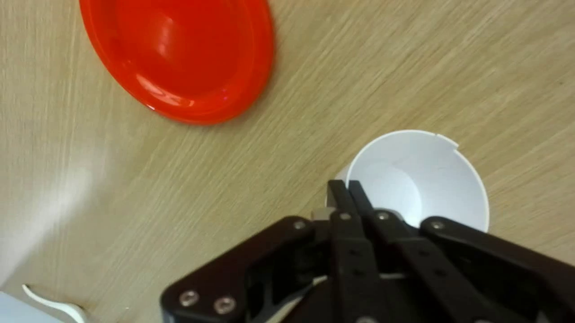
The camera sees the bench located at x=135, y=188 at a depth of 34.1 centimetres.
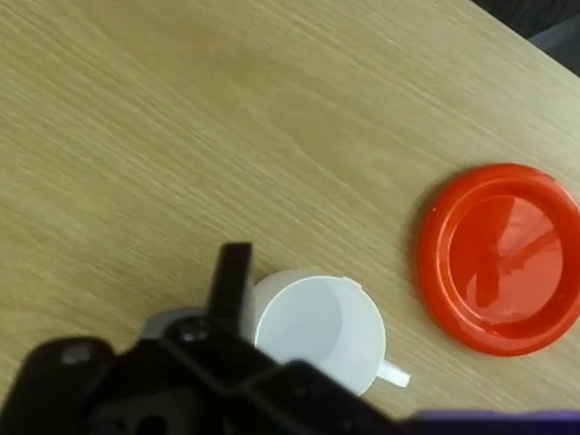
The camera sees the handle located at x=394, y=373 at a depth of 37.2 centimetres.
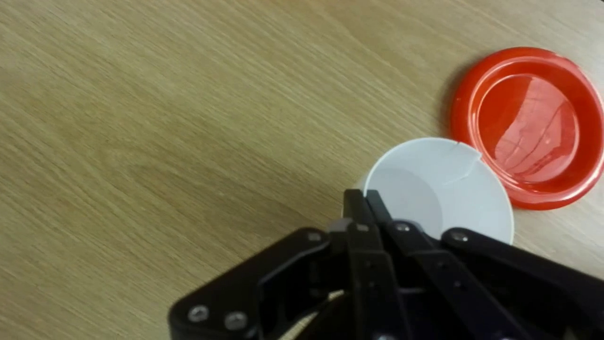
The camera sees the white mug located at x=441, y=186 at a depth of 19.9 centimetres.
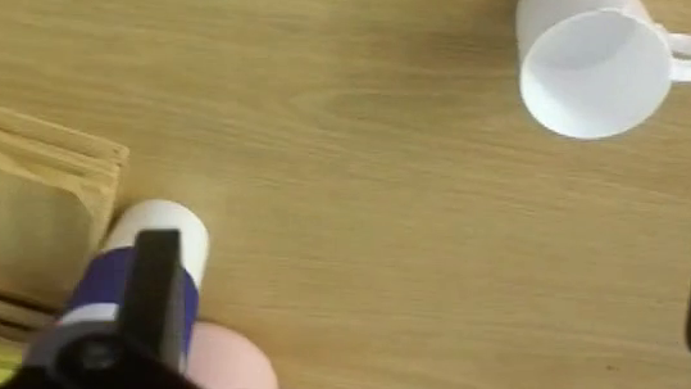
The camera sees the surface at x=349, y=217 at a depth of 65.4 centimetres.
